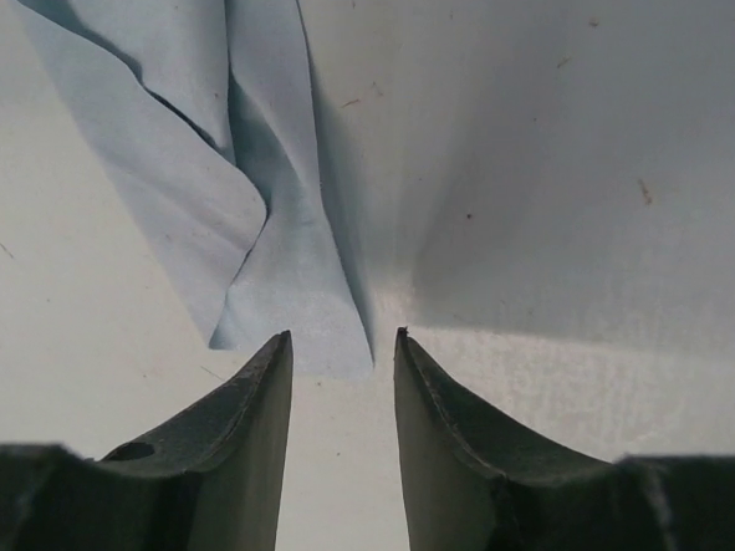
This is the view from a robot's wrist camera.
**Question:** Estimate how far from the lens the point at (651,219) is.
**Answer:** 12.2 centimeters

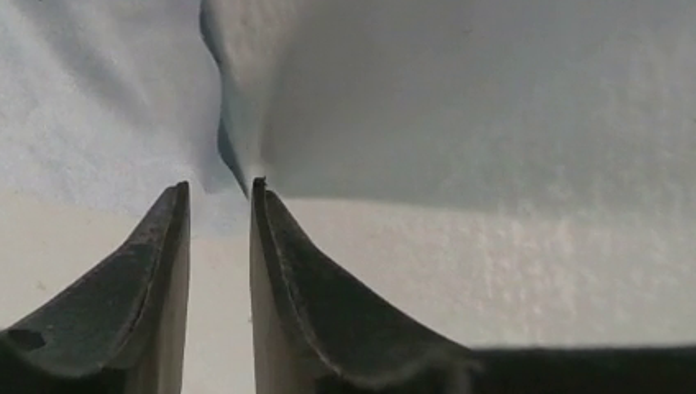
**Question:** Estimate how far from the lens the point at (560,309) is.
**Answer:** 15.1 centimeters

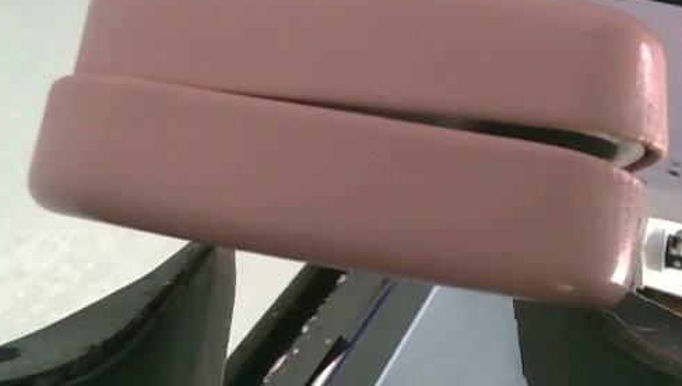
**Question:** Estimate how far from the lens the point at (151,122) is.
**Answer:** 7.4 centimeters

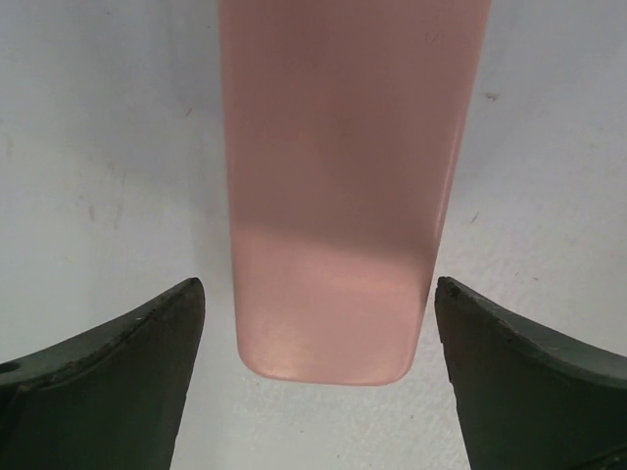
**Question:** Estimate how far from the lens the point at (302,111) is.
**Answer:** 12.3 centimeters

